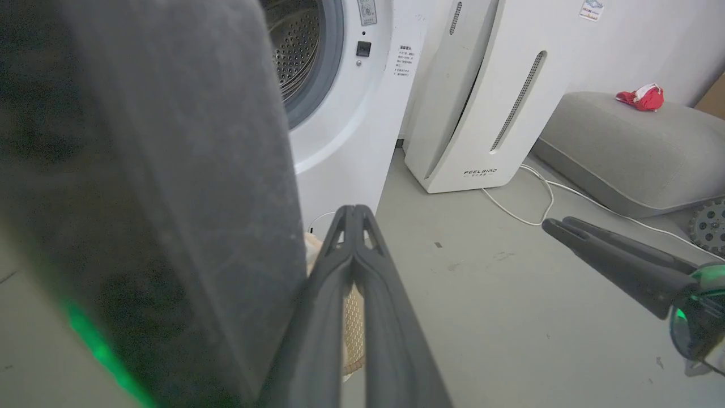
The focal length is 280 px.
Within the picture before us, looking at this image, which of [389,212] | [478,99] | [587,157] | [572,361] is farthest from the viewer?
[587,157]

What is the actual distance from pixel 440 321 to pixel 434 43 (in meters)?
0.880

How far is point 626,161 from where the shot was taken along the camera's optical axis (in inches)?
38.60

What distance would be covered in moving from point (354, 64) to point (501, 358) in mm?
663

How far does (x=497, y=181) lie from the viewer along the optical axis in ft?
3.477

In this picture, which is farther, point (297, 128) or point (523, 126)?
point (523, 126)

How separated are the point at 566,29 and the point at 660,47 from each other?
1.034 metres

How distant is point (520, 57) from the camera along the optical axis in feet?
2.330

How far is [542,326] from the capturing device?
658 mm

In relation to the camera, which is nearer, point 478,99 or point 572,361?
point 572,361

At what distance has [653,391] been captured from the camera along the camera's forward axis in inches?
22.06

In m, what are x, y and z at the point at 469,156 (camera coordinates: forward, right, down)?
(0.909, 0.361, -0.136)

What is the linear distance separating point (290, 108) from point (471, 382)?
2.056ft

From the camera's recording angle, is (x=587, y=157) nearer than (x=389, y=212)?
No

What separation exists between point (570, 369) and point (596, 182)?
831 mm

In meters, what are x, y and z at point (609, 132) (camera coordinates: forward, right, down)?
(1.018, 0.958, -0.251)

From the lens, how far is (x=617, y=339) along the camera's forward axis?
25.80 inches

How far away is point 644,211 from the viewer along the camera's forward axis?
98.3cm

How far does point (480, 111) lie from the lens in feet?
2.595

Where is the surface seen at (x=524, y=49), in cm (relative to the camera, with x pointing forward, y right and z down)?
(69.8, 42.7, -38.5)

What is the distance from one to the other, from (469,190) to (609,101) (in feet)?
2.404

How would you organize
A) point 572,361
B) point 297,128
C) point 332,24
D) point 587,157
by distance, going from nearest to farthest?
point 332,24 → point 297,128 → point 572,361 → point 587,157

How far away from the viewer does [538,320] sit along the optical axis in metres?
0.668
